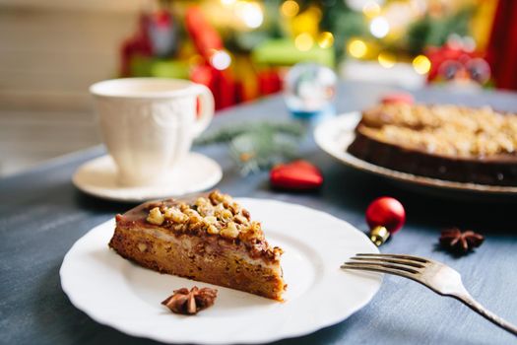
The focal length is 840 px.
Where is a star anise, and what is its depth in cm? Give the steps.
Pixel: (190, 300)
Edges: (163, 305), (217, 295)
Apparent span = sqrt((217 - 163)**2 + (305 - 295)**2) = 55 px
Real span ~ 3.2 cm
Distance from the camera = focal length * real span / apparent span = 840 * 3.2 / 55 = 48.9 cm
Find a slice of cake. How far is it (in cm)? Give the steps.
Pixel: (202, 243)
Edges: (117, 220), (281, 267)
Apparent span = sqrt((281 - 117)**2 + (267 - 220)**2) = 171 px
Real span ~ 11.0 cm
Distance from the camera = focal length * real span / apparent span = 840 * 11.0 / 171 = 54.0 cm
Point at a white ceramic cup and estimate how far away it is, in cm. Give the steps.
Pixel: (150, 124)
Edges: (107, 150), (208, 89)
Apparent span = sqrt((208 - 107)**2 + (150 - 89)**2) = 118 px
Real span ~ 9.4 cm
Distance from the camera = focal length * real span / apparent span = 840 * 9.4 / 118 = 66.9 cm
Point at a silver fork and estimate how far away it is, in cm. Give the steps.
Pixel: (427, 279)
Edges: (360, 253), (516, 328)
Apparent span = sqrt((516 - 360)**2 + (328 - 253)**2) = 173 px
Real span ~ 10.7 cm
Distance from the camera = focal length * real span / apparent span = 840 * 10.7 / 173 = 52.0 cm
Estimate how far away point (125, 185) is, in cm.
67.4
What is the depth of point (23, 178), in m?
0.712
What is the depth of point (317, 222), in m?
0.581
